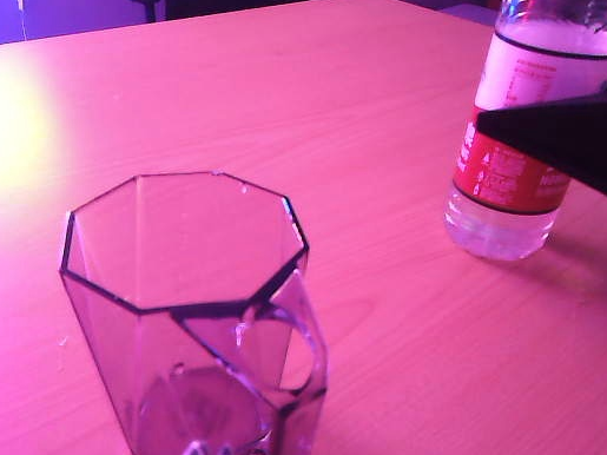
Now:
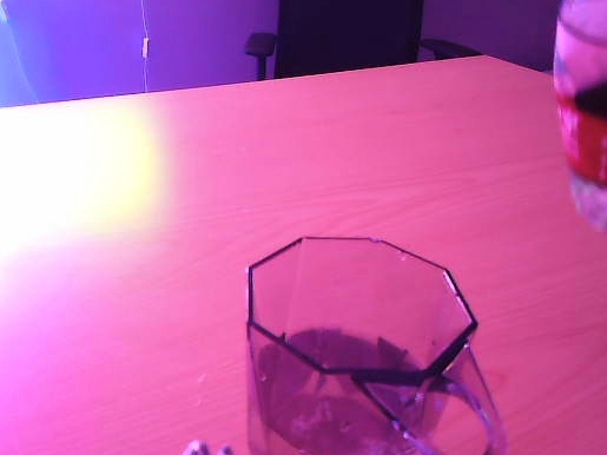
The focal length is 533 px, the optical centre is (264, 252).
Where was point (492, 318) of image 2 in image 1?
[362, 249]
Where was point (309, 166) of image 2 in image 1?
[187, 112]
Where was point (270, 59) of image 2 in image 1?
[158, 4]
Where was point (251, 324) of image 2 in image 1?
[65, 272]
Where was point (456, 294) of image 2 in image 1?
[293, 220]
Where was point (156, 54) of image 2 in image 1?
[32, 4]
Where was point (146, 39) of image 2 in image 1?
out of view
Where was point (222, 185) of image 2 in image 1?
[90, 136]
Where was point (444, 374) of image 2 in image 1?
[271, 300]
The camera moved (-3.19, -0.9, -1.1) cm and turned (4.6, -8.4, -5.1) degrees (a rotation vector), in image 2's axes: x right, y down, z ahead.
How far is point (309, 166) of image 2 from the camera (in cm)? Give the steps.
Same point in image 1: (187, 112)
Lens distortion: small
With the camera's turn undone = (187, 112) rotated by (-4.6, 8.4, 5.1) degrees = (277, 155)
Disparity in x = 277 - 309 = -32 px
Pixels from centre = 277 - 264 = 13 px
Depth = (focal length * move right - pixels from centre * move ahead) / disparity = (533 * (-3.19) - 13 * (-1.1)) / (-32) = (-1700.27 - (-14.3)) / (-32) = -1685.97 / (-32) = 52.7 cm
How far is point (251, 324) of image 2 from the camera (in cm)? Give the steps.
Same point in image 1: (65, 272)
Lens distortion: small
With the camera's turn undone = (65, 272) rotated by (-4.6, 8.4, 5.1) degrees = (146, 300)
Disparity in x = 146 - 251 = -105 px
Pixels from centre = 146 - 264 = -118 px
Depth = (focal length * move right - pixels from centre * move ahead) / disparity = (533 * (-3.19) - (-118) * (-1.1)) / (-105) = (-1700.27 - 129.8) / (-105) = -1830.07 / (-105) = 17.4 cm
